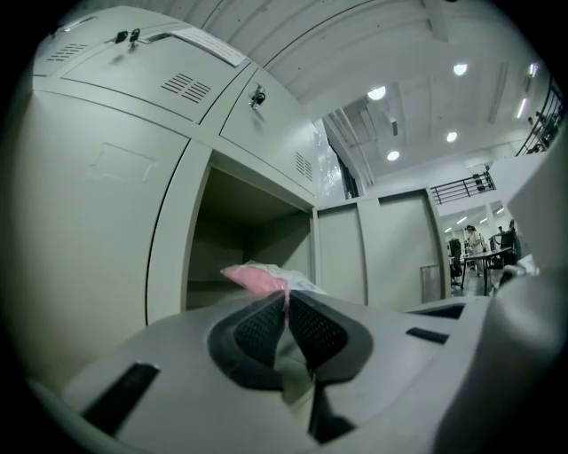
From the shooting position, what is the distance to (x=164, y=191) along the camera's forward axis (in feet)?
0.329

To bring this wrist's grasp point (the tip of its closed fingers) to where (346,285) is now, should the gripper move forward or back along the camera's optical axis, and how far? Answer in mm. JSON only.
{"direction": "forward", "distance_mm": 130}

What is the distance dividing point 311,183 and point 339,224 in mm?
125

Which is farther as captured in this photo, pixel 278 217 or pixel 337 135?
pixel 337 135

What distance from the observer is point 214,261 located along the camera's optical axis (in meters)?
0.476

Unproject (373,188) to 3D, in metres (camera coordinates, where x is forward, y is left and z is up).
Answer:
(5.289, -3.942, 1.672)

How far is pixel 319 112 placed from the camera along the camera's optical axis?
3.493ft

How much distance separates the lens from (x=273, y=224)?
468mm

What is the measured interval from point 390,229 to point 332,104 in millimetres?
1387

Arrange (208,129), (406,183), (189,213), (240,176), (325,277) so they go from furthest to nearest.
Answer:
(406,183) > (325,277) > (240,176) > (208,129) > (189,213)

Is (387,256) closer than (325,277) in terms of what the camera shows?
Yes

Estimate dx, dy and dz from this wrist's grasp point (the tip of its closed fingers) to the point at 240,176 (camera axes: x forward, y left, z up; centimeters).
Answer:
(8.4, 7.7, 13.0)

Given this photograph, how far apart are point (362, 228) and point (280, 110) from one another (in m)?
0.368

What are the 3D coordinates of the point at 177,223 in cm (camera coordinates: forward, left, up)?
(10.6, 10.1, 0.1)

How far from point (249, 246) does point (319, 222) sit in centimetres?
34.8

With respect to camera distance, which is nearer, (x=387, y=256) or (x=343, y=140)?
(x=387, y=256)

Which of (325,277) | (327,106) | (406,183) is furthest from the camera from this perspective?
(406,183)

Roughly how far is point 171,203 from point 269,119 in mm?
272

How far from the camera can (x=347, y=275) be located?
245 mm

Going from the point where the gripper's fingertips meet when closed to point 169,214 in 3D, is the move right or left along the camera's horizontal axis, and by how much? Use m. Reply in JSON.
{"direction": "left", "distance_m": 0.116}

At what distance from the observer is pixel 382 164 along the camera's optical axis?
4473mm

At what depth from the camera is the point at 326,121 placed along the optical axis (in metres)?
2.948

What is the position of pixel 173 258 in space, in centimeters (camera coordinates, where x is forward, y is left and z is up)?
(9.7, 10.0, -3.0)

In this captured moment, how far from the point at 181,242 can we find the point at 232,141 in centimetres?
15.6

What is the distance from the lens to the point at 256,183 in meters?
0.217

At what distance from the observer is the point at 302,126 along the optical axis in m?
0.376

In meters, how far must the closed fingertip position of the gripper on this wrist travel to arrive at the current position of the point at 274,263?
0.327
